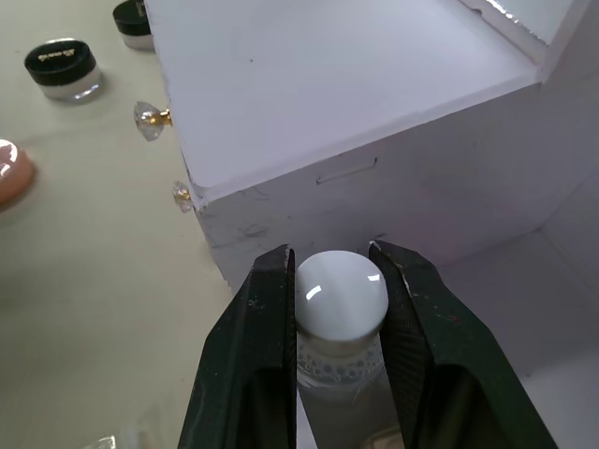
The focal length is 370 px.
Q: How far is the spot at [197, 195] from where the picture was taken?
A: Around 10.1 cm
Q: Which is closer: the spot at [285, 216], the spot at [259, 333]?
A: The spot at [259, 333]
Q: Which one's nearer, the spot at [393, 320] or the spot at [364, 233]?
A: The spot at [393, 320]
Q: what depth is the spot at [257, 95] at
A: Around 12.4 cm
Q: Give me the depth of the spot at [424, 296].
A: Around 6.9 cm
